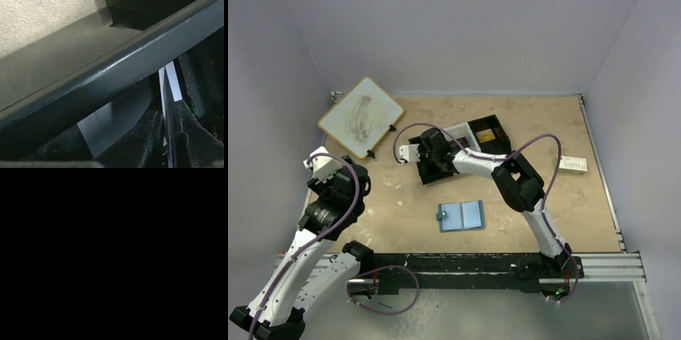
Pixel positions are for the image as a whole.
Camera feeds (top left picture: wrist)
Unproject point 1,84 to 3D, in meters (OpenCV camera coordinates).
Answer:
(-0.035, 0.000, 0.111)

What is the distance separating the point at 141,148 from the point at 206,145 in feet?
0.06

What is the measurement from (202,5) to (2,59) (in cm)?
8.5

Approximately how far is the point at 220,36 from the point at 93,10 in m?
0.06

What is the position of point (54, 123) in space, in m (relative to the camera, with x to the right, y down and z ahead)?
(-0.012, 0.008, 0.071)

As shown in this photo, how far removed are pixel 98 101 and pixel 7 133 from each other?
2.0 centimetres

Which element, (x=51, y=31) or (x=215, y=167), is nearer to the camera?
(x=215, y=167)

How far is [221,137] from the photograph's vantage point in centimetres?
18.7

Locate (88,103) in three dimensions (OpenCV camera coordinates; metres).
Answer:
(-0.005, 0.004, 0.074)

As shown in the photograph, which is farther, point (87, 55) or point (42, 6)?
point (42, 6)

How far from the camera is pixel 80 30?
0.14 metres

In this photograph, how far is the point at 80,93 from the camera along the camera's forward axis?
0.237 feet

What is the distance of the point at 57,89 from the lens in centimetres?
7.0

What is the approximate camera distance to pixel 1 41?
140 mm

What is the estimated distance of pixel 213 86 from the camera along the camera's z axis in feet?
0.55

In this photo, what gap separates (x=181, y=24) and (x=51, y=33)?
3.15 inches

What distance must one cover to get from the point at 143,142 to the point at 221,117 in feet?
0.32

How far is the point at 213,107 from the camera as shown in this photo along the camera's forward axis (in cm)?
18.0

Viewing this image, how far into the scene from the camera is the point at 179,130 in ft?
0.33

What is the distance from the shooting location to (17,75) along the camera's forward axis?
0.372 ft

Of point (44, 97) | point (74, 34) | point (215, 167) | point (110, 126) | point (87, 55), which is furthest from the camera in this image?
point (110, 126)

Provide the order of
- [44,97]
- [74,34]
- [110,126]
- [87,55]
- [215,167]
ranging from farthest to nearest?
[110,126]
[74,34]
[87,55]
[44,97]
[215,167]

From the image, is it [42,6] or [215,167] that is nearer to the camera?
[215,167]
